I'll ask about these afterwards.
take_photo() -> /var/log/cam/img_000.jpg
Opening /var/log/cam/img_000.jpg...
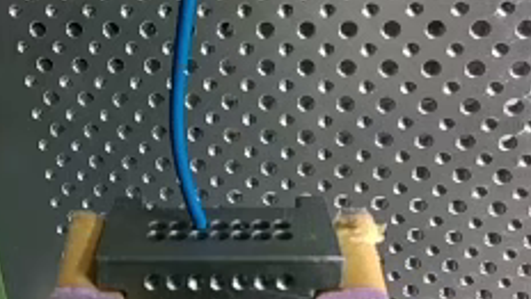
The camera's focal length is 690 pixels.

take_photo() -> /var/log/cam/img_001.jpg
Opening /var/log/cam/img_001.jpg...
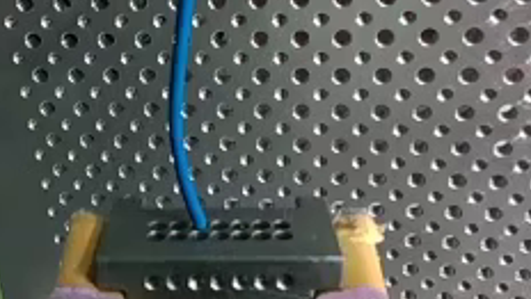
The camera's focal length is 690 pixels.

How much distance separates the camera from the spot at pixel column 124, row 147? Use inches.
about 14.9 inches
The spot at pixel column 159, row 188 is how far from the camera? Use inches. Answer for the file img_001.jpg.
about 15.4 inches
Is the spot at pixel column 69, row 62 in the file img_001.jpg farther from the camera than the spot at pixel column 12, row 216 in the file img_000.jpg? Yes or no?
no
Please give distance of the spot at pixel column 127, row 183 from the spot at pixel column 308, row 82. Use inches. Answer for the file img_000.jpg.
about 4.8 inches
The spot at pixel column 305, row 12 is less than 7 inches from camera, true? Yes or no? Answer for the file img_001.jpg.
no
